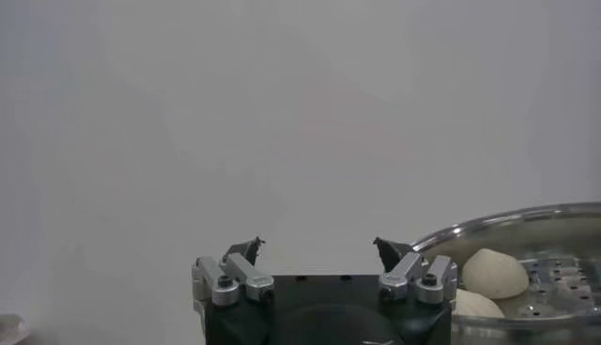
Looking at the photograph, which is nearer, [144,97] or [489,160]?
[144,97]

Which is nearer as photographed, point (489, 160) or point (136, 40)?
point (136, 40)

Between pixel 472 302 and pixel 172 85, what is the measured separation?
59.1 centimetres

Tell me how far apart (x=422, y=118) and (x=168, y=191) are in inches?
21.07

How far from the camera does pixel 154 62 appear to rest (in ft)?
1.924

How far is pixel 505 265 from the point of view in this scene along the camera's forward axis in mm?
389

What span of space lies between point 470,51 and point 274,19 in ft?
1.374

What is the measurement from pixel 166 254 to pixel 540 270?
2.032ft

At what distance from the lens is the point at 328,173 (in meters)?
0.631

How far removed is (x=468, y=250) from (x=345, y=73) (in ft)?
1.295

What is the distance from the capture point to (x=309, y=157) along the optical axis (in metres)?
0.626

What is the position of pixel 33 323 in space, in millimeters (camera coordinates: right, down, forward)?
(-505, 282, 576)

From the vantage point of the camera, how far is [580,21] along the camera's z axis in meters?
0.677

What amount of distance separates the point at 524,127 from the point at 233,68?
63.4 cm

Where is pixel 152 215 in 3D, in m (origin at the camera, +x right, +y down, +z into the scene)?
(-0.290, 0.080, 0.597)

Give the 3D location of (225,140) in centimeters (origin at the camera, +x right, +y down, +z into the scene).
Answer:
(-14.9, -6.6, 60.7)

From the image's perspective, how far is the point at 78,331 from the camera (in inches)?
23.17

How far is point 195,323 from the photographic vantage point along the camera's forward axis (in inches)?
24.30

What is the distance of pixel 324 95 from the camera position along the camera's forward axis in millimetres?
625

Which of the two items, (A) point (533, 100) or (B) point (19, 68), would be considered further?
(A) point (533, 100)

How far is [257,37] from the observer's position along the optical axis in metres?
0.607
